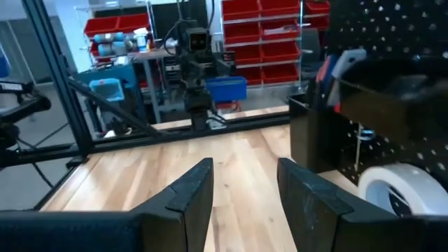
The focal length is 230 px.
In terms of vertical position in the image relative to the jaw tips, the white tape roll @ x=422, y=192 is further down.
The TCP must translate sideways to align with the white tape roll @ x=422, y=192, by 215 mm right.
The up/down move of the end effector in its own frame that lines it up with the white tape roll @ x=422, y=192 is 104 mm down.
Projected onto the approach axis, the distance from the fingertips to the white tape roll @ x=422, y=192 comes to 119 mm.
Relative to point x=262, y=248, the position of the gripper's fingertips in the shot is higher.
